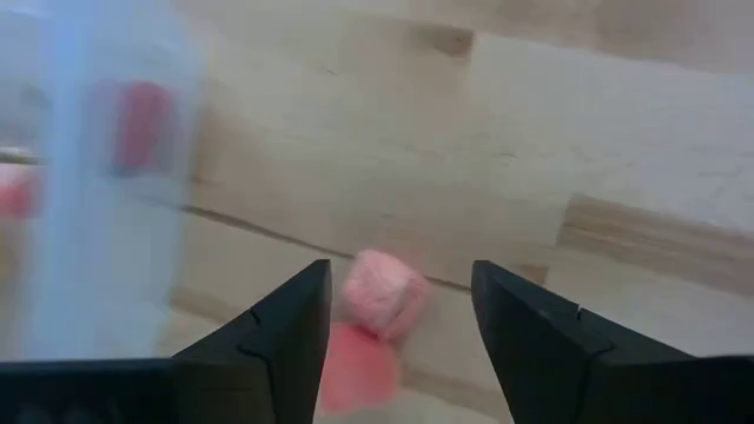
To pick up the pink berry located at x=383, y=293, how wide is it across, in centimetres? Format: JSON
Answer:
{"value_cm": 3.0}
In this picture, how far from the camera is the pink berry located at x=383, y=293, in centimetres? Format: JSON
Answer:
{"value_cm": 12.8}
